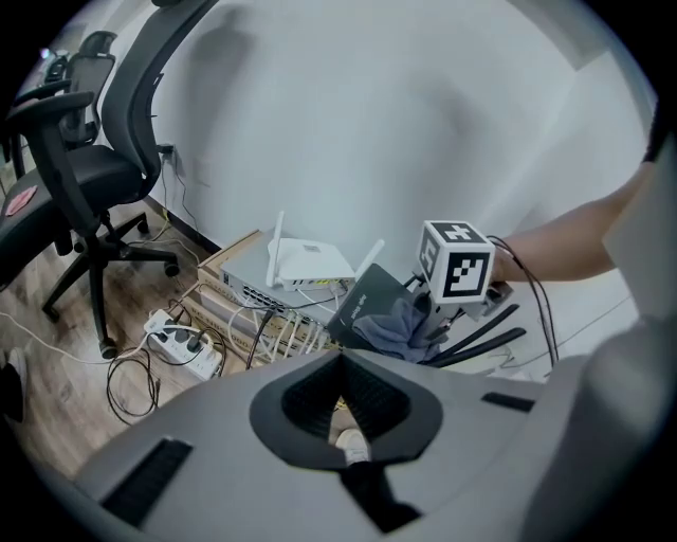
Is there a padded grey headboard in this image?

No

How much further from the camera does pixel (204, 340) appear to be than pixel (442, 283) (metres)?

The camera's distance to pixel (204, 340) is greater than its distance to pixel (442, 283) by 0.171 m.

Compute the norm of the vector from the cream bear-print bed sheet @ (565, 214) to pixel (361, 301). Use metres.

I don't see any cream bear-print bed sheet in this image.

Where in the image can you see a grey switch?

(244, 278)

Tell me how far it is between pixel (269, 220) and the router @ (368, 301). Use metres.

The distance from pixel (269, 220) to the router @ (368, 301) is 0.396 m.

